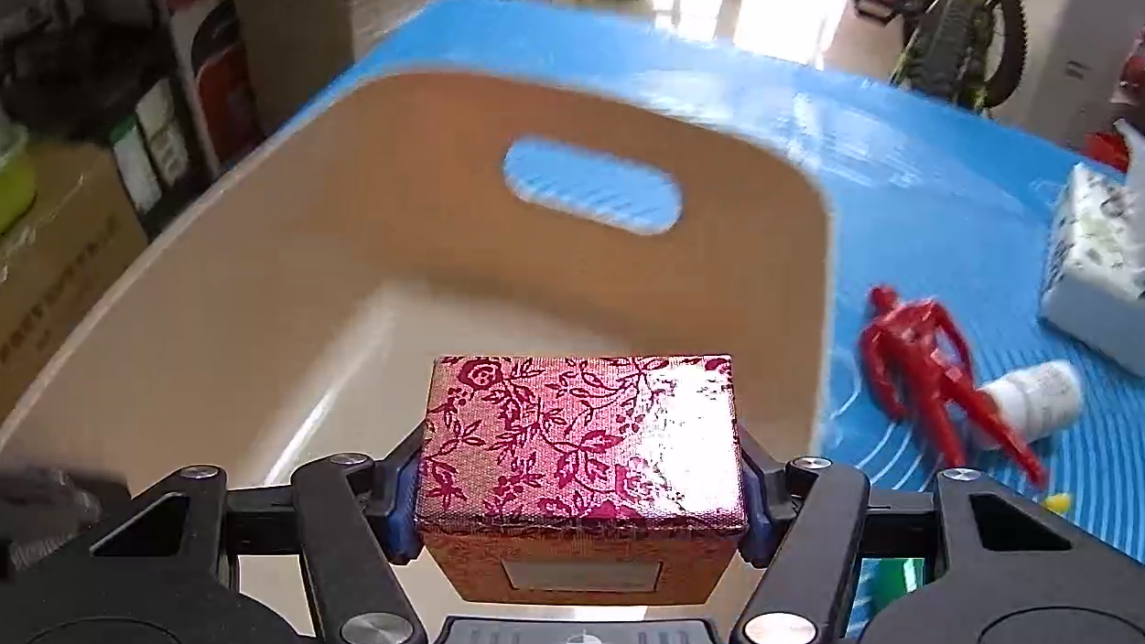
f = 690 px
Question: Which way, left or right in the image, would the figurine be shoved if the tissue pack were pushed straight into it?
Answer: left

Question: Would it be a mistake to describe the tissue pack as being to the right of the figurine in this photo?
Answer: no

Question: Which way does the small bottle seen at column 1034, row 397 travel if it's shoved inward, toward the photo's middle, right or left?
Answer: left

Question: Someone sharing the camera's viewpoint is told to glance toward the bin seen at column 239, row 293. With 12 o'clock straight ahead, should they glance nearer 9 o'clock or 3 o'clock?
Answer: 9 o'clock

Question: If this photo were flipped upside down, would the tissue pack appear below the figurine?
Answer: yes

